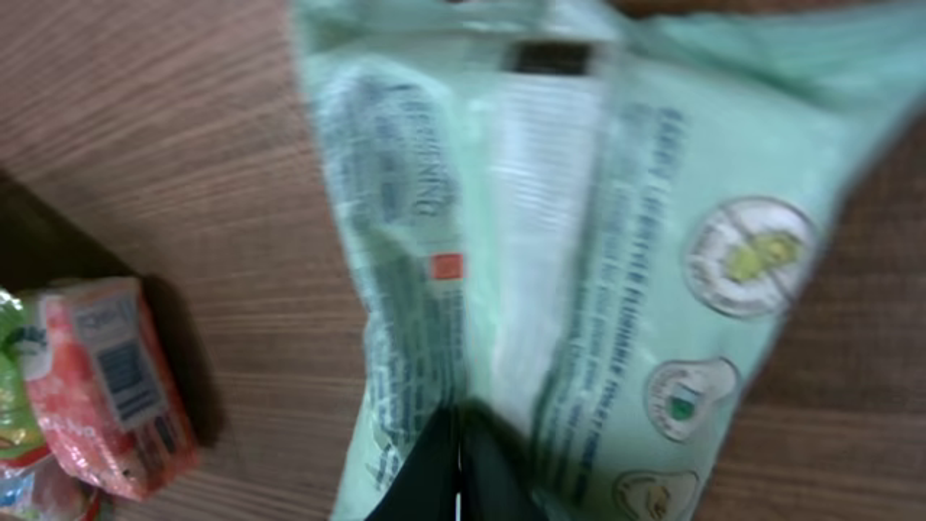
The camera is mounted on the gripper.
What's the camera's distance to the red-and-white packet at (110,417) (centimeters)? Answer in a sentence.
The camera sees the red-and-white packet at (110,417) at a depth of 14.8cm.
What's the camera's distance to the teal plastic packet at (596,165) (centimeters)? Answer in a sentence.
The camera sees the teal plastic packet at (596,165) at a depth of 7.0cm.
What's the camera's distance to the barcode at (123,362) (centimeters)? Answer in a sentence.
The camera sees the barcode at (123,362) at a depth of 15.0cm.
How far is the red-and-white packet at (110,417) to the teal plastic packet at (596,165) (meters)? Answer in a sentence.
The red-and-white packet at (110,417) and the teal plastic packet at (596,165) sit about 0.166m from each other.
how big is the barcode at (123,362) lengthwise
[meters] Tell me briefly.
The longest visible dimension of the barcode at (123,362) is 0.023m.
